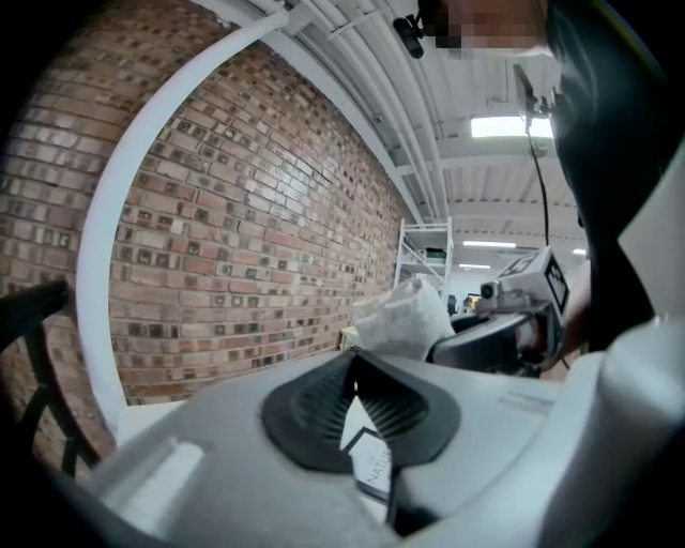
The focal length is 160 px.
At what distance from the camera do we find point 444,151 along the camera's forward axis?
149.6 centimetres

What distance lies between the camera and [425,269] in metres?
2.023

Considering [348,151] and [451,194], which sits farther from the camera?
[451,194]

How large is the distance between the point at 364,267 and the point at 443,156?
1.673 m

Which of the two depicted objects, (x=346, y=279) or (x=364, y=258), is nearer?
(x=346, y=279)

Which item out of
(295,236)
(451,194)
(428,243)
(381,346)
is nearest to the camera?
(381,346)

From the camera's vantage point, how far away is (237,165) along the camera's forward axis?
1.711ft

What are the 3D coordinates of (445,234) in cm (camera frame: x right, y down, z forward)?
(122.4, -45.0, 175.8)

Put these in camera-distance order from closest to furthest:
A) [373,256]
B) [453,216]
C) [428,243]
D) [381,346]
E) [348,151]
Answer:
1. [381,346]
2. [348,151]
3. [373,256]
4. [428,243]
5. [453,216]

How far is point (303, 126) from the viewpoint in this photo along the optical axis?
0.734 metres

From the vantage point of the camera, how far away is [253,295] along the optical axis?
0.650 metres

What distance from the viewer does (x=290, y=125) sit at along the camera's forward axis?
2.199ft

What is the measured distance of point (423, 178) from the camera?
1.958m

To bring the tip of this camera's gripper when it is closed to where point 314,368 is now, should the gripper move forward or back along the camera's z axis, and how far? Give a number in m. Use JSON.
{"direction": "back", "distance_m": 0.030}

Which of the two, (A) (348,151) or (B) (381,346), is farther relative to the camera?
(A) (348,151)

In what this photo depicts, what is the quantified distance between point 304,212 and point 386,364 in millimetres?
880

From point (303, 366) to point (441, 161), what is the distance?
2.303m

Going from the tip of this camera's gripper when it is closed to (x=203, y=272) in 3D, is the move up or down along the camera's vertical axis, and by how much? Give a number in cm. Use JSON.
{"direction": "up", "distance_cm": 5.1}

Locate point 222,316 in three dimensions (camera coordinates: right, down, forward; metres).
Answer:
(-0.496, 0.180, 0.543)

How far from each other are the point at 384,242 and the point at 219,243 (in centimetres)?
147.8

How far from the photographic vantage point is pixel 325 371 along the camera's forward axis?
7.7 cm

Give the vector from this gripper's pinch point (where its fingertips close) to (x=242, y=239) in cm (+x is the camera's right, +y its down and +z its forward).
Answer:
(-43.5, -18.9, 48.6)

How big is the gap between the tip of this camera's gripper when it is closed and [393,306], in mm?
39

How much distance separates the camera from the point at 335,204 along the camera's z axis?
3.368 ft

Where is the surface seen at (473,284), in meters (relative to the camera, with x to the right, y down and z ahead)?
(4.379, 0.428, 4.653)

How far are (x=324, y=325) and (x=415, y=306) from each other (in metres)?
1.002

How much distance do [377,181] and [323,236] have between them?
96.3 centimetres
